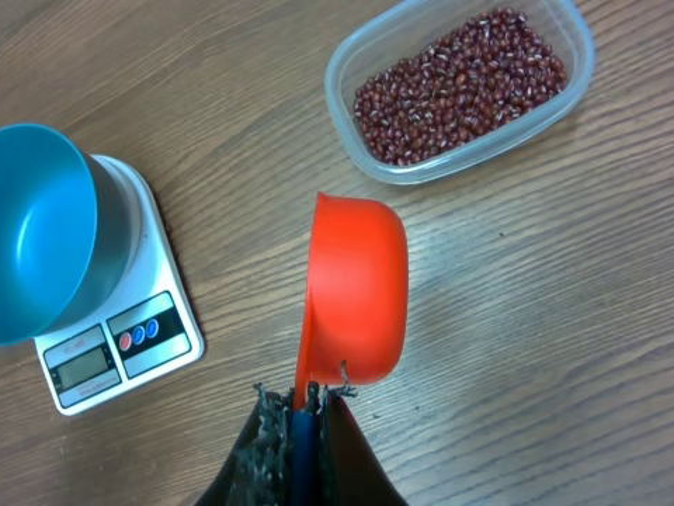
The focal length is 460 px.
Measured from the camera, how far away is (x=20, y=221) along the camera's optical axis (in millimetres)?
391

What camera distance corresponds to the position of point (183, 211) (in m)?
0.408

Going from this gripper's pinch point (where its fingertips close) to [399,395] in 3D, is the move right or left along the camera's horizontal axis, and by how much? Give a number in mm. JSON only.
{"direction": "right", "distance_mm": 51}

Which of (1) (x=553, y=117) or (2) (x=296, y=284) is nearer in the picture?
(1) (x=553, y=117)

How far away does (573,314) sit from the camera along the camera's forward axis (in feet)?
1.054

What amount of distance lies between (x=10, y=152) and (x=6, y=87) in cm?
19.8

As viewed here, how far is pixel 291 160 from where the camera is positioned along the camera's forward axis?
0.390m

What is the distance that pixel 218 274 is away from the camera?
39.0 cm

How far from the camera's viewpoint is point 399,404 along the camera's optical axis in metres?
0.339

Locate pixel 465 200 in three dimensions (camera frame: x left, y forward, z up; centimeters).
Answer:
(-9.7, 35.0, 4.0)

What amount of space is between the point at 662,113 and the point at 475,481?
28.8 centimetres

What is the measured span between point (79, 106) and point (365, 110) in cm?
31.4

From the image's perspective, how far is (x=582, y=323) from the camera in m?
0.319

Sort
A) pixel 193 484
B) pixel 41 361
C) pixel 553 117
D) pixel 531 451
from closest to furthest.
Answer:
pixel 553 117, pixel 531 451, pixel 193 484, pixel 41 361

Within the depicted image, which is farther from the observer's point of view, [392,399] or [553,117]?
[392,399]

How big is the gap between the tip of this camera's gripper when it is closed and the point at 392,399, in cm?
26.1

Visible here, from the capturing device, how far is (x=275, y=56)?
409 millimetres

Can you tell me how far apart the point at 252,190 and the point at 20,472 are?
34.2 centimetres

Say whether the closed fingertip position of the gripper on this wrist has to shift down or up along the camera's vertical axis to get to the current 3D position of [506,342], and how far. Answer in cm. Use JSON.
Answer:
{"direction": "down", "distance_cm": 2.9}

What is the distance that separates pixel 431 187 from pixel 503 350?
131 millimetres

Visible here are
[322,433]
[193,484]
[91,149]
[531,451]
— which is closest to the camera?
[322,433]

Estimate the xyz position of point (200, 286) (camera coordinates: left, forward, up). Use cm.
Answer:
(12.0, 39.3, -2.9)

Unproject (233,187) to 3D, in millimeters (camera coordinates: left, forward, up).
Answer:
(91, 399, 58)

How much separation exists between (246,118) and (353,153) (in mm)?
149

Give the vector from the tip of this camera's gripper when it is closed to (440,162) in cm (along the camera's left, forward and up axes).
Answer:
(-6.8, 19.0, 9.0)

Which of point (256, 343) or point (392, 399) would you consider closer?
point (392, 399)

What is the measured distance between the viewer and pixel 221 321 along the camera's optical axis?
38.3 cm
